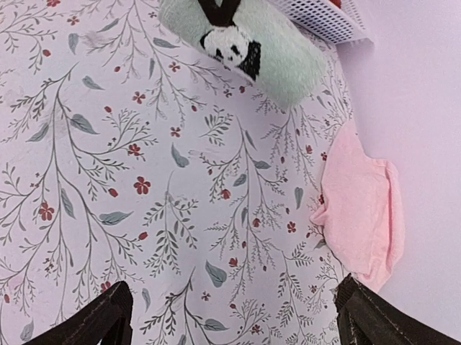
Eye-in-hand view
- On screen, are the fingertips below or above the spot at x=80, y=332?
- The fingertips appear above the spot at x=80, y=332 in the image.
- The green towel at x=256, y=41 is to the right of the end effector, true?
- Yes
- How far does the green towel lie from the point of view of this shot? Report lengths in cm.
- About 15.4 cm from the camera.
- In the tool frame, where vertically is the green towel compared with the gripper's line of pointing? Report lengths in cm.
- Jog 10.3 cm up.
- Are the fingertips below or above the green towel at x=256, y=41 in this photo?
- In the photo, the fingertips are below the green towel at x=256, y=41.
